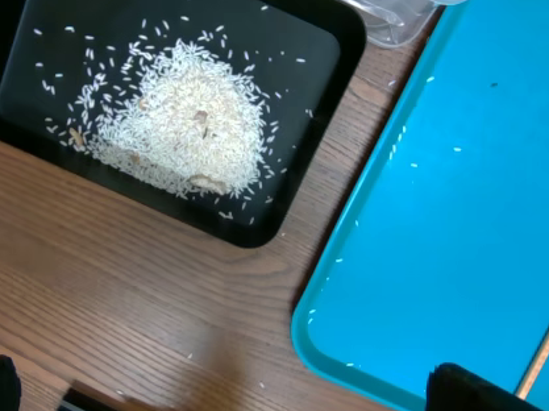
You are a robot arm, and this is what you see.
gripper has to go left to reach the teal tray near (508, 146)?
no

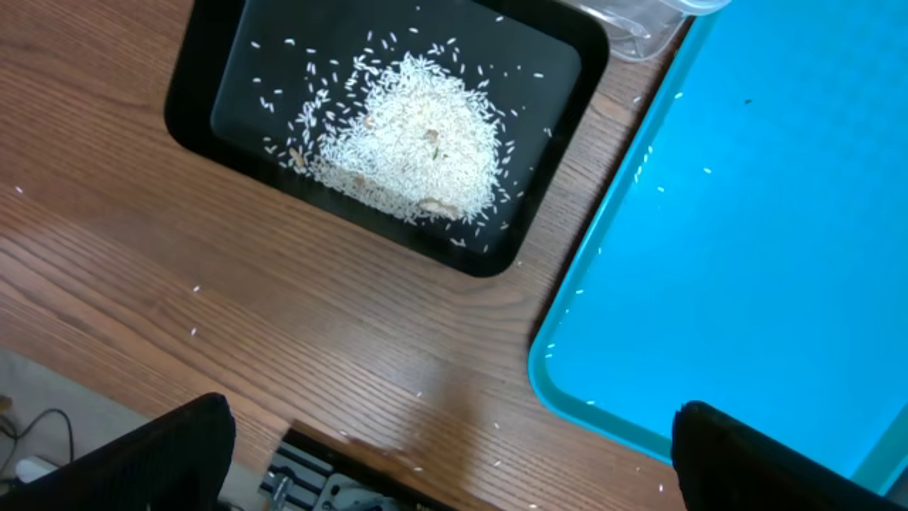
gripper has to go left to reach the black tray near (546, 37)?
no

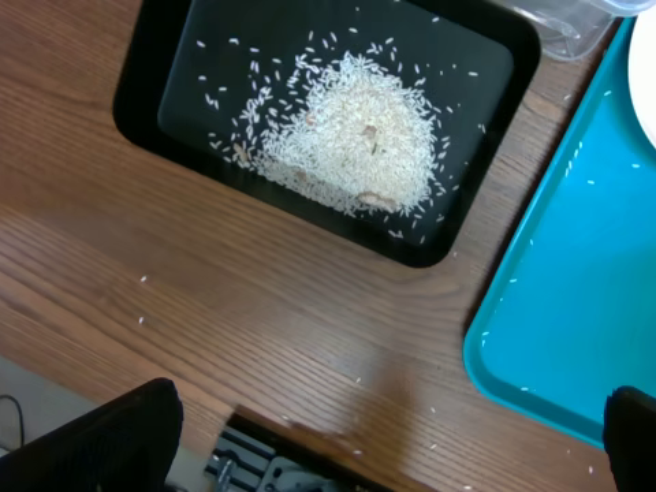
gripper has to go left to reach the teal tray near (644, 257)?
no

